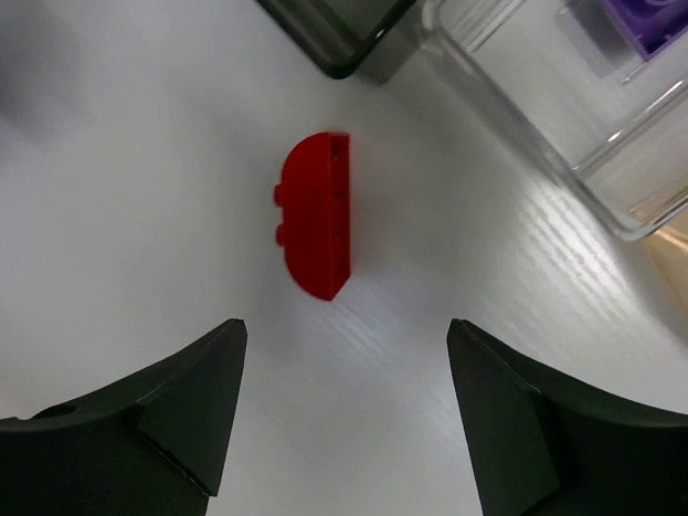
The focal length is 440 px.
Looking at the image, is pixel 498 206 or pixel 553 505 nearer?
pixel 553 505

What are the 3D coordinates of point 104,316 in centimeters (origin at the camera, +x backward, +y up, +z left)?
(-23.9, -3.2, 13.2)

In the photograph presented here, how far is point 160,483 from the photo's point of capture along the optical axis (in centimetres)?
8.3

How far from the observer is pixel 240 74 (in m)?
0.186

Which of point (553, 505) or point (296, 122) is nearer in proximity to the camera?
point (553, 505)

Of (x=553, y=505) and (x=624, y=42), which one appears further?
(x=624, y=42)

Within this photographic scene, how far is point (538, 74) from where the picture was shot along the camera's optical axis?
0.521 ft

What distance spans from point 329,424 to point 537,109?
17.3cm

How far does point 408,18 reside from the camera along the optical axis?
0.165 metres

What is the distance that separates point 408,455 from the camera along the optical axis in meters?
0.215

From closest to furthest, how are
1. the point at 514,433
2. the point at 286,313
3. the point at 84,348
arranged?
the point at 514,433 < the point at 286,313 < the point at 84,348

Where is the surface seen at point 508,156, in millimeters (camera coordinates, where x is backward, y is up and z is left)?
(-169, 40, -64)

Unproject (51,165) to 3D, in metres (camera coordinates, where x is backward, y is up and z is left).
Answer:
(-0.222, 0.047, 0.148)

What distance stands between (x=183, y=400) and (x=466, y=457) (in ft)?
0.529

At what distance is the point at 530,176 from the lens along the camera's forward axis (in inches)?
6.63

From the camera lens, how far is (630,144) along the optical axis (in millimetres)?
157

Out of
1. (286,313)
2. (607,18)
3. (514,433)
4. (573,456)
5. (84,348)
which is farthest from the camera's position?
(84,348)

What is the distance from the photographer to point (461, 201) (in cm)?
17.8

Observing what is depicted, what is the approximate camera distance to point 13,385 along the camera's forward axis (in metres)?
0.271

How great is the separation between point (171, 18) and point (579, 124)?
172mm

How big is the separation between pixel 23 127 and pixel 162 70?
87 mm

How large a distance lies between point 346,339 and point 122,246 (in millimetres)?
125

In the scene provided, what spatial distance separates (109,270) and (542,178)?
21.4 centimetres
